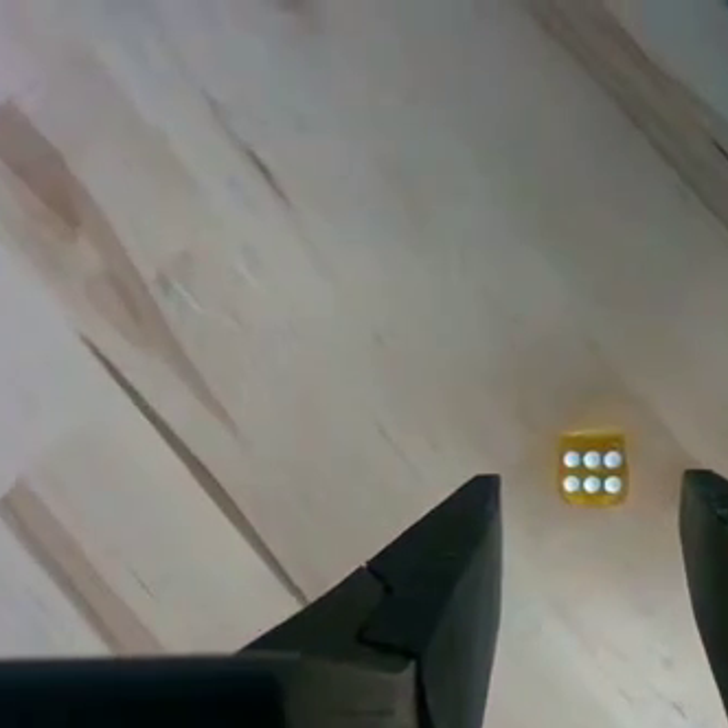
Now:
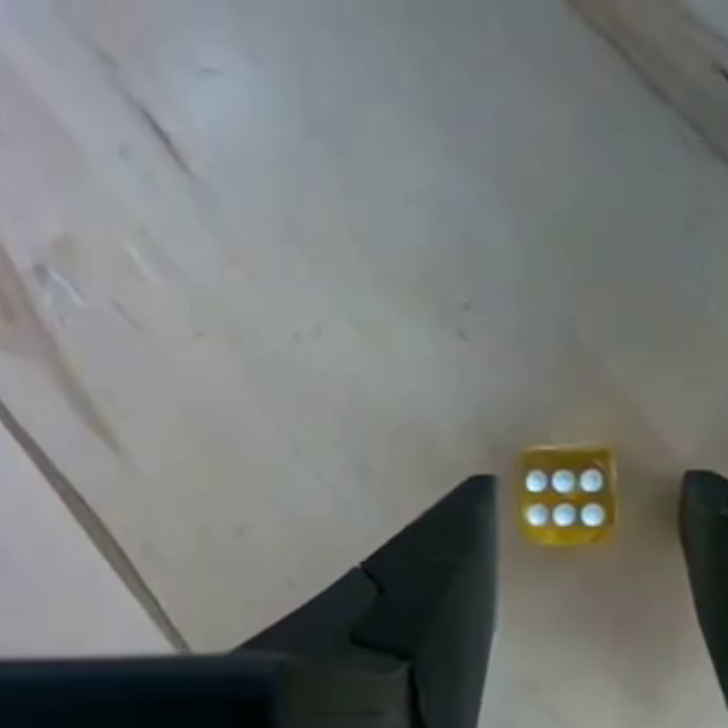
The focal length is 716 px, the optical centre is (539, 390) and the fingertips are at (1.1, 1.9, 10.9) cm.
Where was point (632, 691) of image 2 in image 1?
[638, 610]
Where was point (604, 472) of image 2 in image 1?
[621, 453]
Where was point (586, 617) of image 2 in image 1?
[605, 559]
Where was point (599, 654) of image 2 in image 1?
[614, 585]
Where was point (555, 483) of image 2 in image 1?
[586, 461]
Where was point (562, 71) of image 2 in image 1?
[590, 137]
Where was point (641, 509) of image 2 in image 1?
[648, 482]
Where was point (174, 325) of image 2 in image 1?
[275, 326]
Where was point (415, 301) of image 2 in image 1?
[469, 313]
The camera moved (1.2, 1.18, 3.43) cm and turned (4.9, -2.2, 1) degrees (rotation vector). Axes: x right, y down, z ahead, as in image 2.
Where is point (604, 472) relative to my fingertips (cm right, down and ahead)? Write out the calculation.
Same point in image 1: (621, 453)
Lens distortion: small
With the camera's turn undone = (621, 453) rotated by (-4.9, 2.2, -1) degrees = (652, 514)
Shift in x = 652 - 604 = 48 px
Pixels from centre = 652 - 539 = 113 px
Depth = (focal length · move right - pixels from centre · move ahead) / shift = (716 · 1.2 - 113 · 3.43) / 48 = (859.2 - 387.59) / 48 = 471.61 / 48 = 9.8 cm
Right of the camera = (x - centre x) · depth / focal length = (604 - 539) · 9.8 / 716 = 0.9 cm
Down from the camera = (y - centre y) · depth / focal length = (472 - 390) · 9.8 / 716 = 1.1 cm
Offset = (right, down, depth) - fingertips = (0.9, 1.1, 9.8) - (1.1, 1.9, 10.9) = (-0.2, -0.8, -1.1) cm
Between the fingers? maybe
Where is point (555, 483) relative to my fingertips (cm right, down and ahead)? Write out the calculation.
Same point in image 1: (586, 461)
Lens distortion: small
With the camera's turn undone = (586, 461) rotated by (-4.9, 2.2, -1) degrees = (616, 523)
Shift in x = 616 - 555 = 61 px
Pixels from centre = 616 - 539 = 77 px
Depth = (focal length · move right - pixels from centre · move ahead) / shift = (716 · 1.2 - 77 · 3.43) / 61 = (859.2 - 264.11) / 61 = 595.09 / 61 = 9.8 cm
Right of the camera = (x - centre x) · depth / focal length = (555 - 539) · 9.8 / 716 = 0.2 cm
Down from the camera = (y - centre y) · depth / focal length = (483 - 390) · 9.8 / 716 = 1.3 cm
Offset = (right, down, depth) - fingertips = (0.2, 1.3, 9.8) - (1.1, 1.9, 10.9) = (-0.9, -0.6, -1.1) cm
Between the fingers? yes
